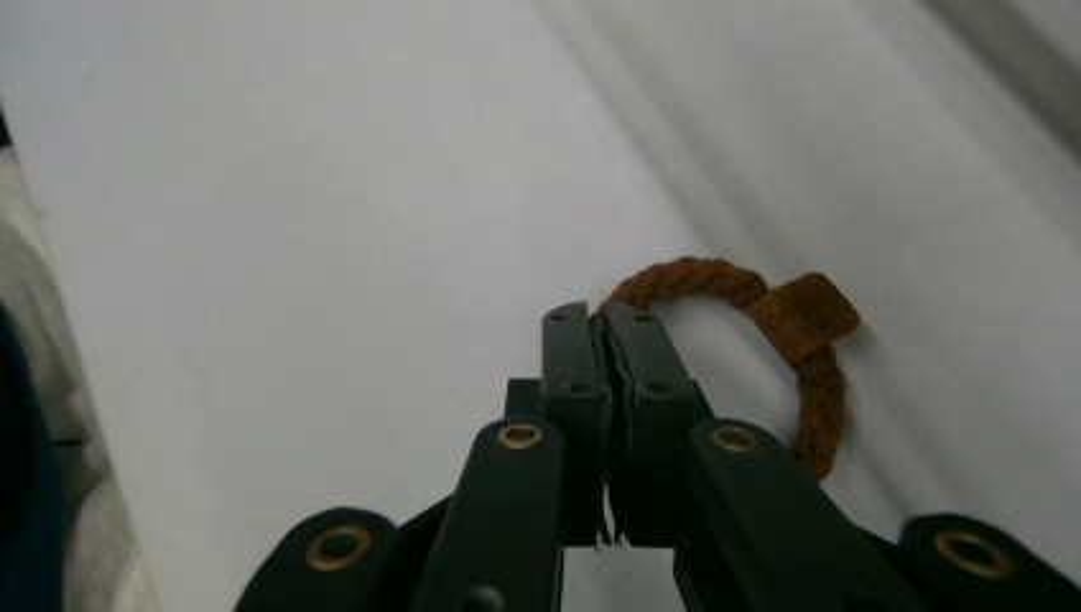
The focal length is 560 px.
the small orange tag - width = 1.7 cm
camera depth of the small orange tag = 11.1 cm
